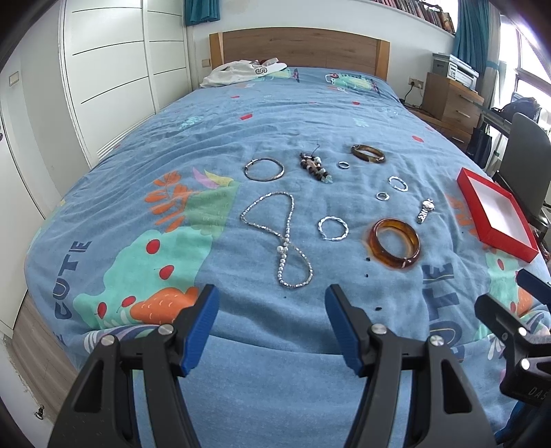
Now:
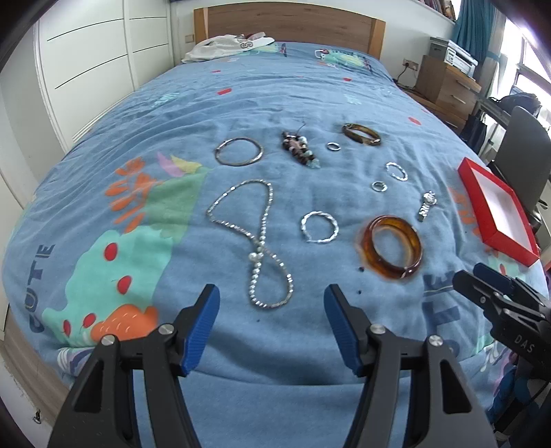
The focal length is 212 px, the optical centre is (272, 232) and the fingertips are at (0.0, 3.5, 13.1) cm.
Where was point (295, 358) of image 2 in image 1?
[316, 323]
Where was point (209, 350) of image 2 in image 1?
[244, 320]
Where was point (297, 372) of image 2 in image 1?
[318, 337]
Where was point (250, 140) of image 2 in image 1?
[273, 160]
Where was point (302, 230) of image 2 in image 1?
[319, 230]
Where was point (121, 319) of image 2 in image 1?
[162, 298]
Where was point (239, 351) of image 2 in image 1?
[270, 319]
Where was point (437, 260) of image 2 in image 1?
[435, 254]
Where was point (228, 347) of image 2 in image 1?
[260, 317]
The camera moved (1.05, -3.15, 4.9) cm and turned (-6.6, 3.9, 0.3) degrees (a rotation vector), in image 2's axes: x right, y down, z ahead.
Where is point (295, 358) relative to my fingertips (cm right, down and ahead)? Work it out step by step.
In image 1: (316, 323)
Lens distortion: too large to triangulate
Depth ~ 14.0 cm
Right of the camera ~ 1.7 cm
Down from the camera ~ 9.6 cm
Offset = (right, down, depth) - fingertips = (1.7, 9.6, 14.0) - (0.0, 3.5, 13.1) = (1.7, 6.1, 0.9) cm
Between the fingers? no
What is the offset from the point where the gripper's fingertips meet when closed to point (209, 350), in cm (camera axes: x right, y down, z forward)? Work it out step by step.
In image 1: (244, 320)
Lens distortion: too large to triangulate
Depth ~ 14.2 cm
Right of the camera ~ -4.9 cm
Down from the camera ~ 9.3 cm
Offset = (right, down, depth) - fingertips = (-4.9, 9.3, 14.2) - (0.0, 3.5, 13.1) = (-4.9, 5.8, 1.1) cm
Between the fingers? no
